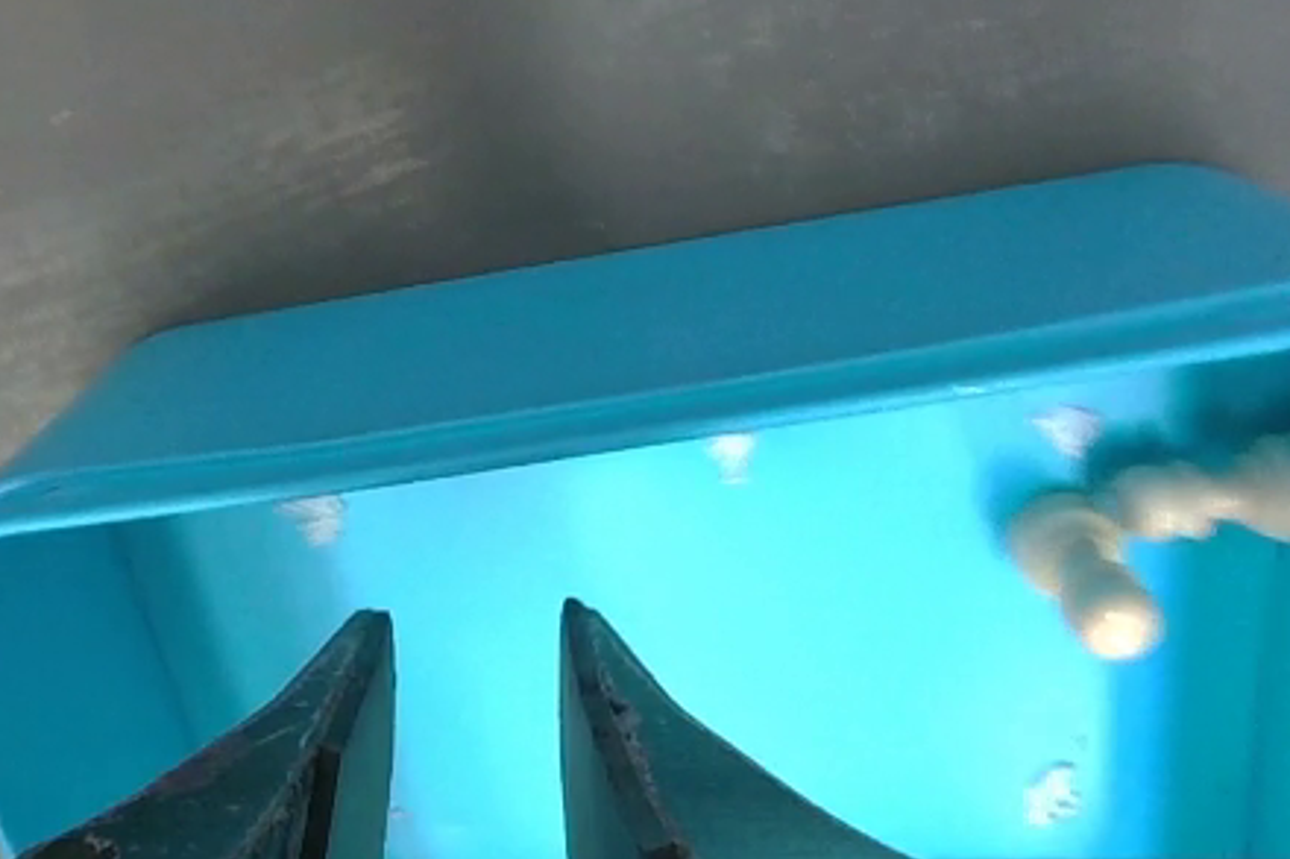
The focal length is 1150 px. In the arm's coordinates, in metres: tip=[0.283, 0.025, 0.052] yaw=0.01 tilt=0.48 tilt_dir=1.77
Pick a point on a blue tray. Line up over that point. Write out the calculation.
Blue tray: pixel (209, 540)
Going straight down, the gripper lands at: (506, 506)
Offset right in the image: about -0.050 m
Offset up in the image: about -0.009 m
Image right, in the arm's axes = (cos(yaw), sin(yaw)) = (cos(0.01), sin(0.01)) = (1.000, 0.010)
Image up, in the arm's axes = (-sin(yaw), cos(yaw)) = (-0.010, 1.000)
Move = offset right * image right + offset up * image up = -0.050 * (1.000, 0.010) + (-0.009) * (-0.010, 1.000) = (-0.050, -0.009) m
New position = tip + move = (0.283, 0.025) + (-0.050, -0.009) = (0.233, 0.016) m
Length of the move = sqrt((-0.050)^2 + (-0.009)^2) = 0.051 m
Lined up already (within 0.02 m)? 0.051 >= 0.02, so no
